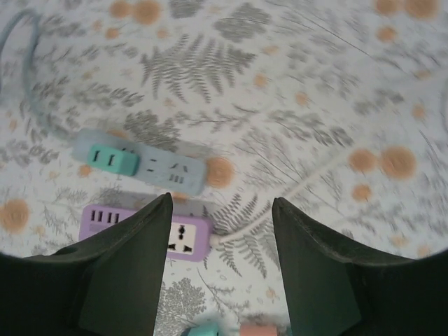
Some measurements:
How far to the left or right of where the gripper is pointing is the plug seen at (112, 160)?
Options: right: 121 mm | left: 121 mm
left: 121 mm

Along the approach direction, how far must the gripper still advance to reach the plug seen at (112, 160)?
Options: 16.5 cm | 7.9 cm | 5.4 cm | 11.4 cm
11.4 cm

